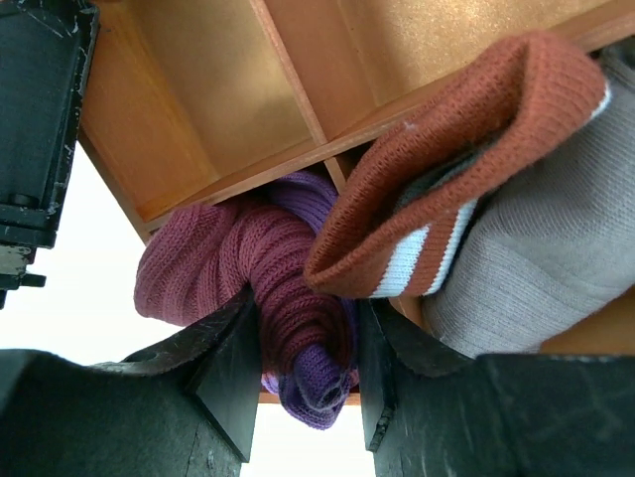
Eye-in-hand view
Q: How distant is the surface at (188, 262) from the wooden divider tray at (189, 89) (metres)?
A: That's roughly 0.069 metres.
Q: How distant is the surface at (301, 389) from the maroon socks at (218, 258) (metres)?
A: That's roughly 0.050 metres.
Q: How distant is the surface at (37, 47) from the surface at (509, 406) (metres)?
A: That's roughly 0.158 metres.
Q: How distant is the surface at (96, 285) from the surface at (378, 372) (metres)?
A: That's roughly 0.237 metres.
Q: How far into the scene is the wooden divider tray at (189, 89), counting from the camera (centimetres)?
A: It's about 14.9 centimetres away.
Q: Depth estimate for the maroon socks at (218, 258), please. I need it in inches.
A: The maroon socks at (218, 258) sits about 5.1 inches away.
